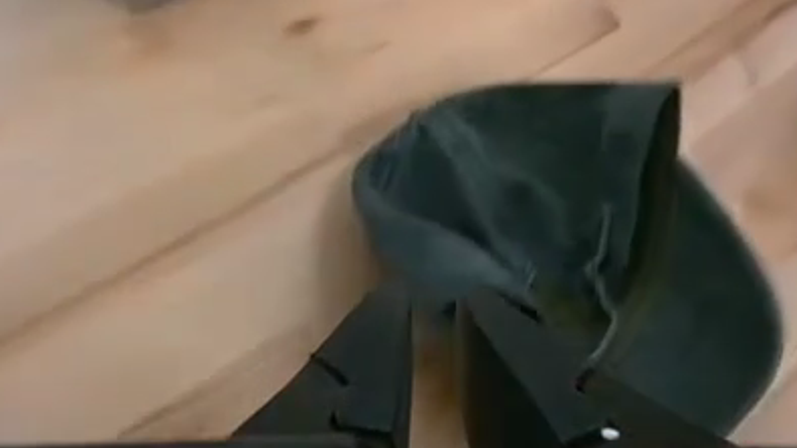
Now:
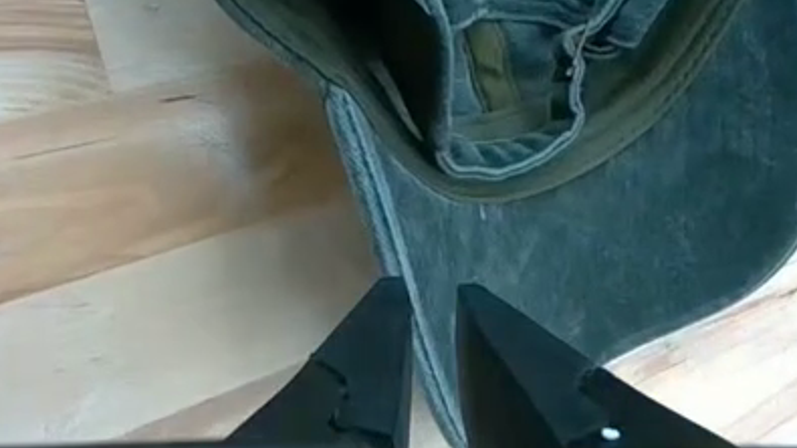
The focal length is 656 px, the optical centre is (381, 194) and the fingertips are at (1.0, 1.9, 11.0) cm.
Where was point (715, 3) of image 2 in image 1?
[657, 217]
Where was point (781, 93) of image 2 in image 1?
[722, 251]
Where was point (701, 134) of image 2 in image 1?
[687, 292]
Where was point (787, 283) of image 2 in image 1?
out of view
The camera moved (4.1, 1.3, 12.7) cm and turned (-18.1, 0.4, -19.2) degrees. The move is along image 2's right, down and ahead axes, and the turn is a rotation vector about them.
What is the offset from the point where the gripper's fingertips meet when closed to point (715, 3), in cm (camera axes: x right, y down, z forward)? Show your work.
In image 1: (657, 217)
Lens distortion: small
With the camera's turn undone = (657, 217) rotated by (18.1, -0.4, 19.2) degrees = (668, 102)
Disparity in y = 102 - 3 = 99 px
Pixels from centre = 102 - 194 = -92 px
Depth = (focal length * move down - pixels from centre * move ahead) / disparity = (656 * 1.3 - (-92) * 12.7) / 99 = (852.8 - (-1168.4)) / 99 = 2021.2 / 99 = 20.4 cm
Right of the camera = (x - centre x) * depth / focal length = (715 - 381) * 20.4 / 656 = 10.4 cm
Down from the camera = (y - centre y) * depth / focal length = (3 - 194) * 20.4 / 656 = -5.9 cm
From the fingertips = (right, down, depth) - fingertips = (10.4, -5.9, 20.4) - (1.0, 1.9, 11.0) = (9.4, -7.8, 9.4) cm
Between the fingers? no
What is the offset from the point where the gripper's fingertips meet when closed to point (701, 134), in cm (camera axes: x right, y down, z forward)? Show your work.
In image 1: (687, 292)
Lens distortion: too large to triangulate
Depth ~ 21.7 cm
Right of the camera = (x - centre x) * depth / focal length = (701 - 381) * 21.7 / 656 = 10.6 cm
Down from the camera = (y - centre y) * depth / focal length = (134 - 194) * 21.7 / 656 = -2.0 cm
From the fingertips = (right, down, depth) - fingertips = (10.6, -2.0, 21.7) - (1.0, 1.9, 11.0) = (9.6, -3.9, 10.7) cm
Between the fingers? no
